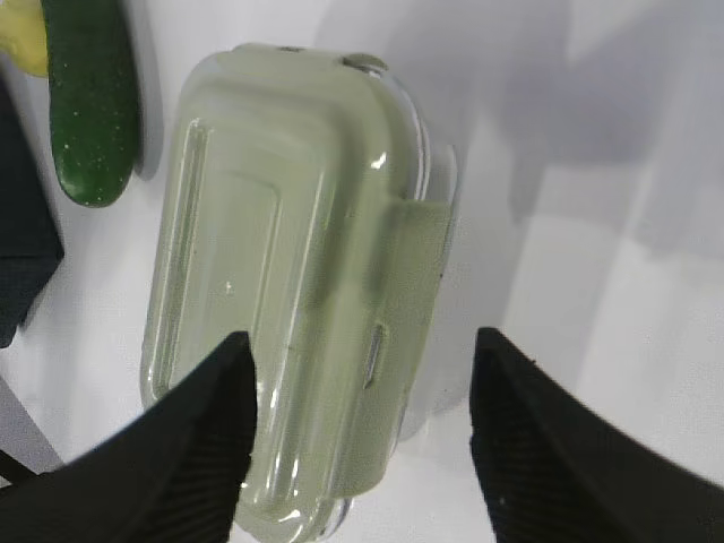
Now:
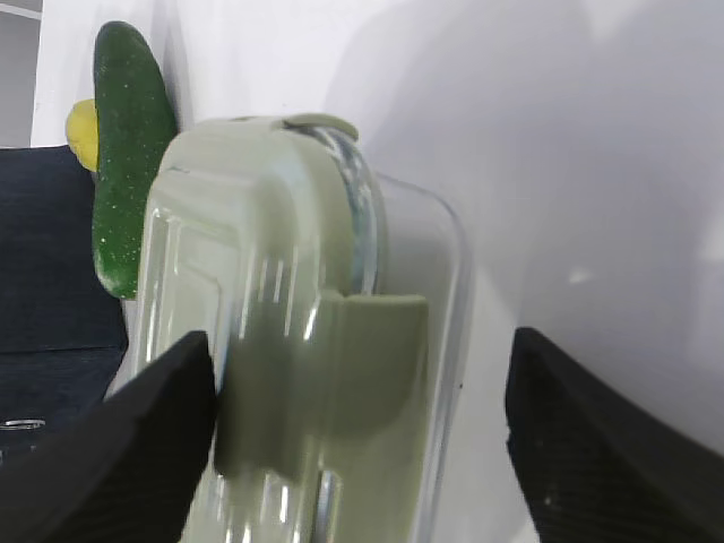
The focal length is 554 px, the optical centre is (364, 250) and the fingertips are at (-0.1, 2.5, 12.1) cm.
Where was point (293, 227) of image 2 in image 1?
[363, 146]
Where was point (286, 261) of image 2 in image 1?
[356, 172]
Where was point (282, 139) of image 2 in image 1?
[350, 75]
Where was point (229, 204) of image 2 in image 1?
[293, 123]
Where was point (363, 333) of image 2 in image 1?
[412, 226]
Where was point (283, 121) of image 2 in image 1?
[342, 58]
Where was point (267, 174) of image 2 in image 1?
[337, 103]
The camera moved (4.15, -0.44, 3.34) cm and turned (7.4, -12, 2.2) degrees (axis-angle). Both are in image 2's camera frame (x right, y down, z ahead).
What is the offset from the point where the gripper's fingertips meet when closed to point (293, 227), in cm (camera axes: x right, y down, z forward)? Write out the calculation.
In image 1: (363, 146)
Lens distortion: small
With the camera's turn undone = (363, 146) rotated by (-7.4, 12, -2.2) degrees = (477, 215)
Parallax in x = 477 - 293 = 184 px
Pixels from centre = 477 - 364 = 113 px
Depth = (focal length · move right - pixels from centre · move ahead) / parallax = (554 · 4.15 - 113 · 3.34) / 184 = (2299.1 - 377.42) / 184 = 1921.68 / 184 = 10.4 cm
Right of the camera = (x - centre x) · depth / focal length = (293 - 364) · 10.4 / 554 = -1.3 cm
Down from the camera = (y - centre y) · depth / focal length = (227 - 250) · 10.4 / 554 = -0.4 cm
From the fingertips = (right, down, depth) - fingertips = (-1.3, -0.4, 10.4) - (-0.1, 2.5, 12.1) = (-1.2, -2.9, -1.7) cm
Between the fingers? no
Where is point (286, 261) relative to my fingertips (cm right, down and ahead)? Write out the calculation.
In image 1: (356, 172)
Lens distortion: small
With the camera's turn undone = (356, 172) rotated by (-7.4, 12, -2.2) degrees = (471, 242)
Parallax in x = 471 - 286 = 185 px
Pixels from centre = 471 - 364 = 107 px
Depth = (focal length · move right - pixels from centre · move ahead) / parallax = (554 · 4.15 - 107 · 3.34) / 185 = (2299.1 - 357.38) / 185 = 1941.72 / 185 = 10.5 cm
Right of the camera = (x - centre x) · depth / focal length = (286 - 364) · 10.5 / 554 = -1.5 cm
Down from the camera = (y - centre y) · depth / focal length = (261 - 250) · 10.5 / 554 = 0.2 cm
From the fingertips = (right, down, depth) - fingertips = (-1.5, 0.2, 10.5) - (-0.1, 2.5, 12.1) = (-1.4, -2.3, -1.6) cm
Between the fingers? no
